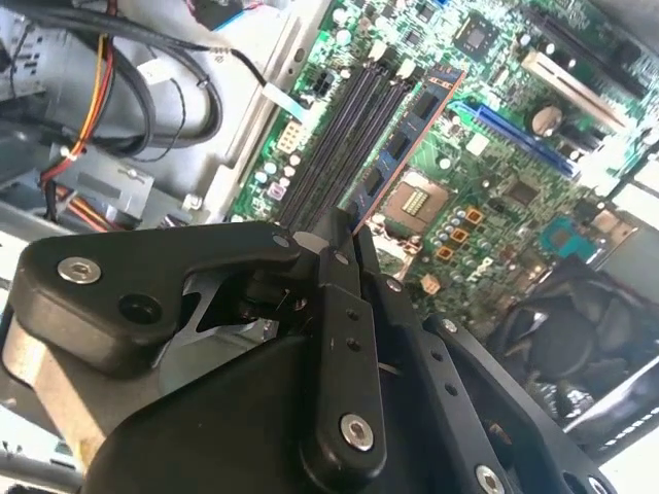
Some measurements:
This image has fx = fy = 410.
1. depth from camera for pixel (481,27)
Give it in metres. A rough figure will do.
0.25 metres or so.
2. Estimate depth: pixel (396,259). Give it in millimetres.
Depth: 333 millimetres.
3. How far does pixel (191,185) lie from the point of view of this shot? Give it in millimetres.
It's roughly 316 millimetres from the lens.
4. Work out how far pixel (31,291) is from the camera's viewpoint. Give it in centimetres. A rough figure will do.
About 6 centimetres.
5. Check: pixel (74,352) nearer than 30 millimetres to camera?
No
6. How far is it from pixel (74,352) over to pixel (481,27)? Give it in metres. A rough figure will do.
~0.28 metres
